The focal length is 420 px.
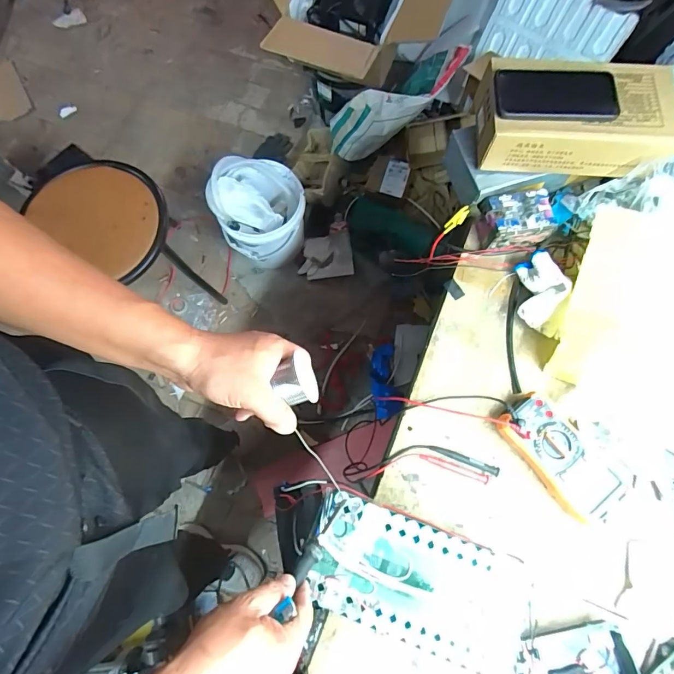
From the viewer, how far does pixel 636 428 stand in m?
0.588

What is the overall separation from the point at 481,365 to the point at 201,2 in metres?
2.031

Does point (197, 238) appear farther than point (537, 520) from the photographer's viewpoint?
Yes

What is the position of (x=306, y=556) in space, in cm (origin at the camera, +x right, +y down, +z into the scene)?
(-3.4, 23.9, 45.7)

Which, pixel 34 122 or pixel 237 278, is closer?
pixel 237 278

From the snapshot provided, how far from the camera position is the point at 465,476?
0.591m

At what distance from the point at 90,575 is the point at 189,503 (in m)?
1.012

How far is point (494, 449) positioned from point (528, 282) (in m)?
0.257

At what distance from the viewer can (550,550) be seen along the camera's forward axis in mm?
579

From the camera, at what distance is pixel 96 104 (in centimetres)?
167.7

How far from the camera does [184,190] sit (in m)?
1.560

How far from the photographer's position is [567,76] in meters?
0.580

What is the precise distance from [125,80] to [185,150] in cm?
46.4

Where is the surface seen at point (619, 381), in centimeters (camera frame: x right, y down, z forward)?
(39.9, 6.3, 59.3)

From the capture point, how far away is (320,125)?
1.539 m

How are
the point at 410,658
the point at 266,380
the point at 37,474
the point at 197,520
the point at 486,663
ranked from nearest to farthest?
the point at 37,474, the point at 266,380, the point at 486,663, the point at 410,658, the point at 197,520

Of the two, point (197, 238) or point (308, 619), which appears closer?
point (308, 619)

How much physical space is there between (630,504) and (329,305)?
990 mm

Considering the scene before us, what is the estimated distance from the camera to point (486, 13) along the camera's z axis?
1286 millimetres

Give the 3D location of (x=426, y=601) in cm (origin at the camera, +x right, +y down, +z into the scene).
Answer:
(10.5, 31.2, 49.6)

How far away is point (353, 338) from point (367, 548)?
0.909m

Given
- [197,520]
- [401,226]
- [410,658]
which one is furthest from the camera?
[401,226]

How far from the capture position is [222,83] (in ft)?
5.555
